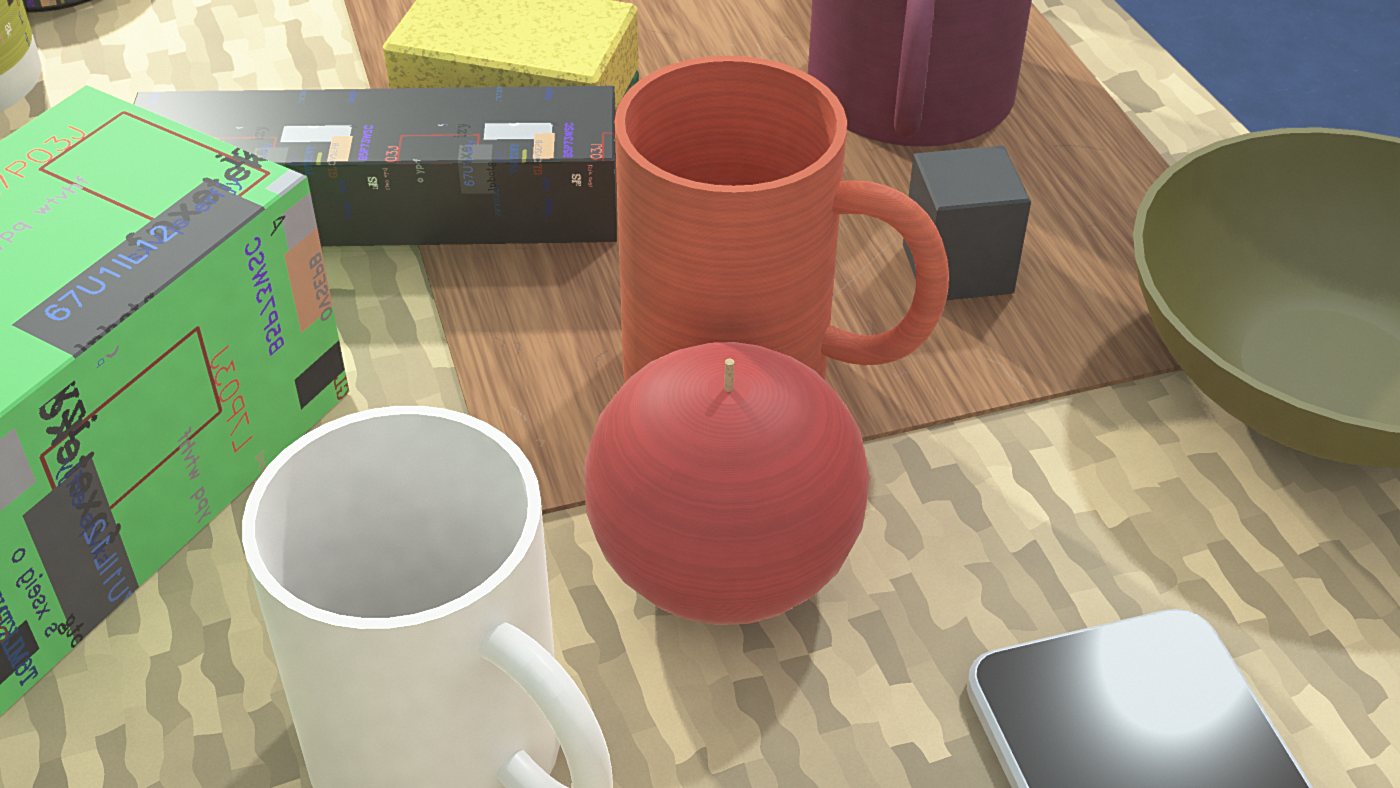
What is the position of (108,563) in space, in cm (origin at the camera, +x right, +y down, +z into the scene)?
(-17.2, 4.9, 48.5)

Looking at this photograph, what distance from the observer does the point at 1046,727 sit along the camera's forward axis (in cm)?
46.0

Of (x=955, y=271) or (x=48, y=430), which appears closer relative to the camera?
(x=48, y=430)

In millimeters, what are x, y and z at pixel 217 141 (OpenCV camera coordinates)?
(-147, -77, 509)

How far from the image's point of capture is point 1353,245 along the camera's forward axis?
1.946ft

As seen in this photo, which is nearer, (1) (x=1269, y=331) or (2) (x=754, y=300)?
(2) (x=754, y=300)

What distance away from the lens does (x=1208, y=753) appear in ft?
1.491

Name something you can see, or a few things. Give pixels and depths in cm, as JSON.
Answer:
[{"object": "mug", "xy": [410, 550], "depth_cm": 45.9}]

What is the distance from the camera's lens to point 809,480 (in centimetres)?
45.0

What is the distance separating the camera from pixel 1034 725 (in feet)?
1.511

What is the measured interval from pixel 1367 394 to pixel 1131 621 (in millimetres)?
137

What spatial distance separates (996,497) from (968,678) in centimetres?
7.6

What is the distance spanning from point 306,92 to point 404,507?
232 millimetres

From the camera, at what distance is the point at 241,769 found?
458mm

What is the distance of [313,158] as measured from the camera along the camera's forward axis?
588 mm

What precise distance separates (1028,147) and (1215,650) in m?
0.250

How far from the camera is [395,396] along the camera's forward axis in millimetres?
562

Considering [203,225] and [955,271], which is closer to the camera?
[203,225]
